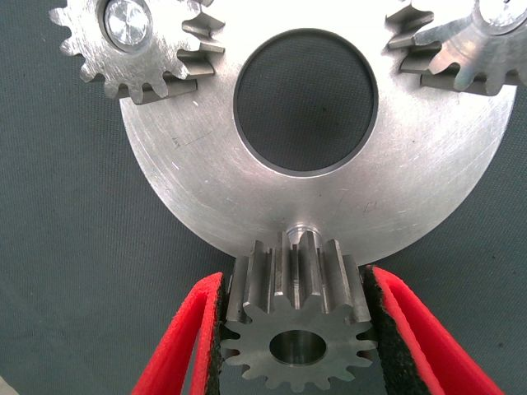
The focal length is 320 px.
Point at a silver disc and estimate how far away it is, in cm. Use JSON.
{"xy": [431, 143], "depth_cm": 10.9}
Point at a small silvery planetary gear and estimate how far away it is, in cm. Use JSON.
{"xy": [297, 310], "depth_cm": 7.7}
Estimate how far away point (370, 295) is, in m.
0.086
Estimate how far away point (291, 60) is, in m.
0.108
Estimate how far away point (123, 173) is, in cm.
13.5
